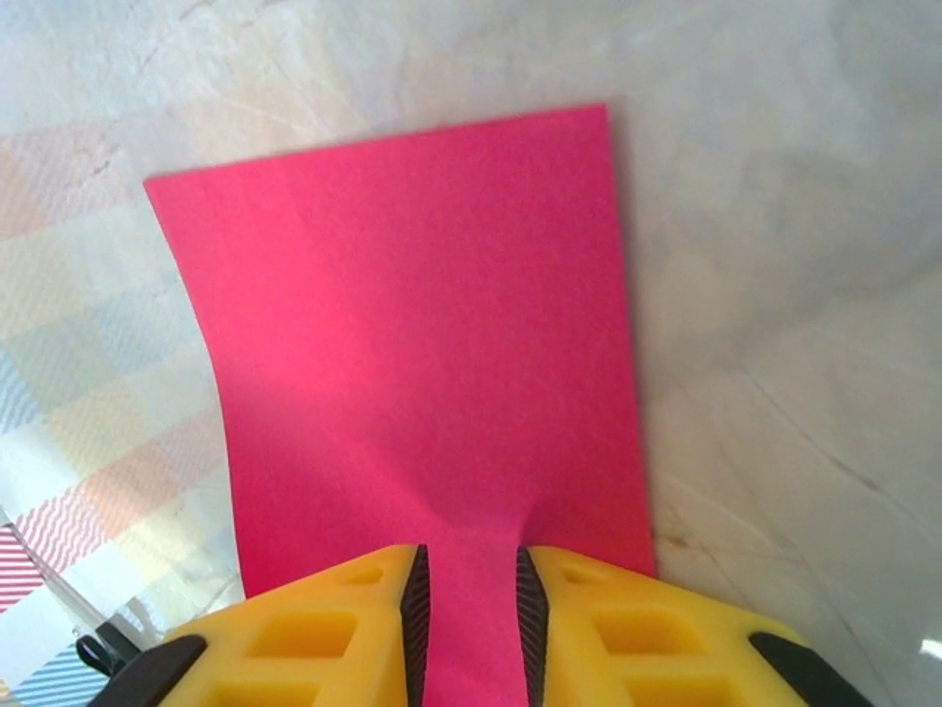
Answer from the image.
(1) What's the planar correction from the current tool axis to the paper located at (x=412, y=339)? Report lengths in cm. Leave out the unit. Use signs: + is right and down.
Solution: -0.9, -3.7
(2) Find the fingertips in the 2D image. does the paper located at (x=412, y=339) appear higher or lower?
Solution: higher
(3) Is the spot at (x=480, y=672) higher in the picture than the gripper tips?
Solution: no
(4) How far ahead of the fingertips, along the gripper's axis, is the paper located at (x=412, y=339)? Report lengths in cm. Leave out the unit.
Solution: 0.9
